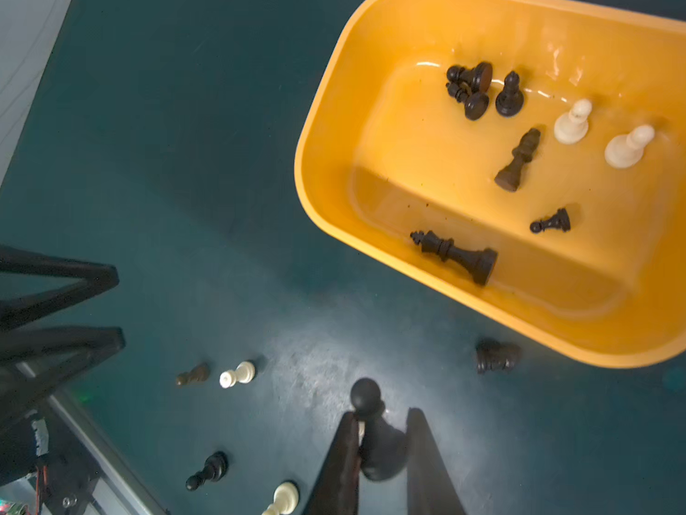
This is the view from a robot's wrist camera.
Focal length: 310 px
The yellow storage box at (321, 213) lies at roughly 215 millimetres from the camera.
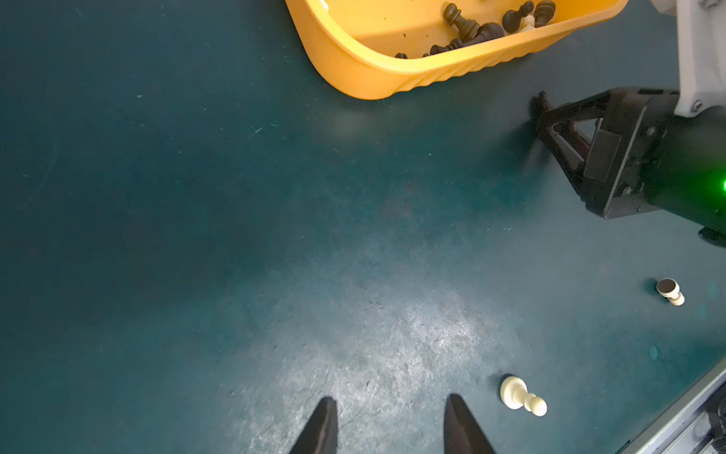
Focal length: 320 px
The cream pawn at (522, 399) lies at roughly 219 millimetres from the camera.
